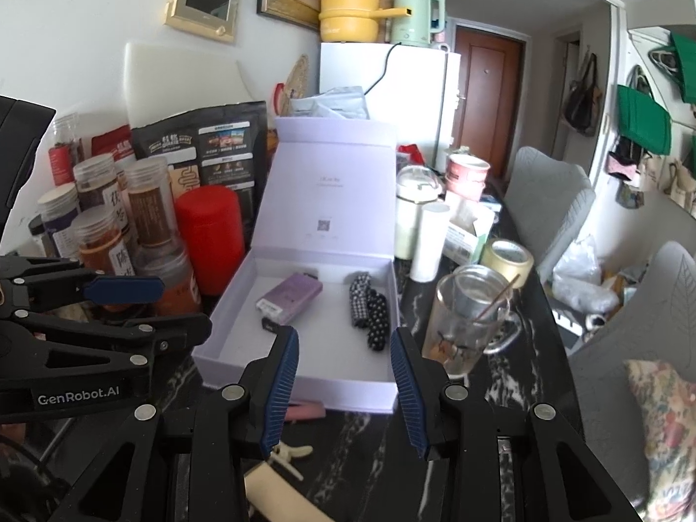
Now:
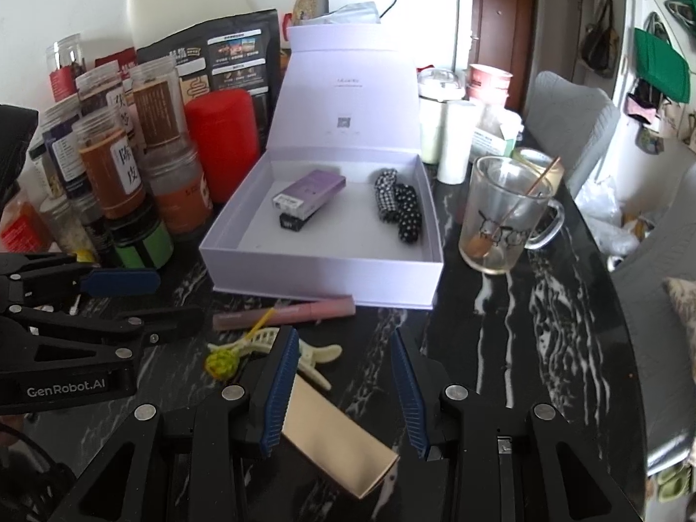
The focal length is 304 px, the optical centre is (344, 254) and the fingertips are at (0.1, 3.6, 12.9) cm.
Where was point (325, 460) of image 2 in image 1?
out of view
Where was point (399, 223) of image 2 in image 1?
[369, 332]
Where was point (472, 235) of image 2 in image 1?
[433, 346]
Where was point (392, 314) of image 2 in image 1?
[357, 417]
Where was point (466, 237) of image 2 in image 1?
[428, 346]
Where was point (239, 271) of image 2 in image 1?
[221, 378]
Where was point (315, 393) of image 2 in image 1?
[288, 485]
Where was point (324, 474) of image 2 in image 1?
out of view
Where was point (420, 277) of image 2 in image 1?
[380, 392]
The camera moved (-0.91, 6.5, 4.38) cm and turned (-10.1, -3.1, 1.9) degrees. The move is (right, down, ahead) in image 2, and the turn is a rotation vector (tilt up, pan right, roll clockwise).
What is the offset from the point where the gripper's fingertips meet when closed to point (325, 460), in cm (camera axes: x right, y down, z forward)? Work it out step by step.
Match in image 1: out of view, so can't triangulate
Depth: about 14.1 cm
Right of the camera: about -1.0 cm
Down from the camera: about 11.5 cm
Offset = (right, down, depth) - fingertips = (-1.0, 11.5, 14.1) - (0.1, 3.6, 12.9) = (-1.1, 7.9, 1.2) cm
If I closed now, would that point be between the fingertips? no
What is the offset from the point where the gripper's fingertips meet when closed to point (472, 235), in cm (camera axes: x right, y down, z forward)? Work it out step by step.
Match in image 1: (433, 346)
Lens distortion: too large to triangulate
Depth: about 29.1 cm
Right of the camera: about 13.1 cm
Down from the camera: about -1.9 cm
Offset = (right, down, depth) - fingertips = (13.1, -1.9, 29.1) - (0.1, 3.6, 12.9) = (13.0, -5.5, 16.2) cm
If I closed now, would that point be between the fingertips? no
